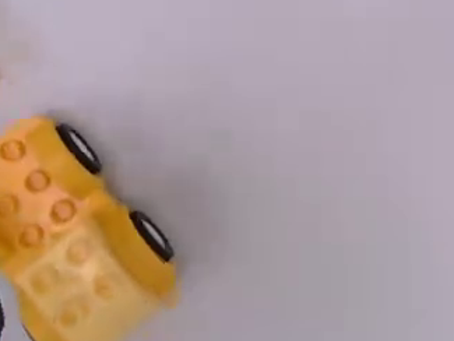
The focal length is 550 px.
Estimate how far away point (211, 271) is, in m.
0.248
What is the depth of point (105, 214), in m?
0.222
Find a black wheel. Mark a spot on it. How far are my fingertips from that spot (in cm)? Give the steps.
Where the fingertips would meet: at (259, 292), depth ≈ 9.5 cm
Black wheel: at (81, 151), depth ≈ 22.4 cm
Ahead = object depth - fingertip depth = 22.4 - 9.5 = 12.9 cm
Right of the fingertips ≈ -7.2 cm
Down from the fingertips ≈ -1.0 cm
Distance = √(ahead² + right² + down²) = √(12.9² + (-7.2)² + (-1.0)²) = 14.8 cm
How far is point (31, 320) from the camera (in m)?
0.205
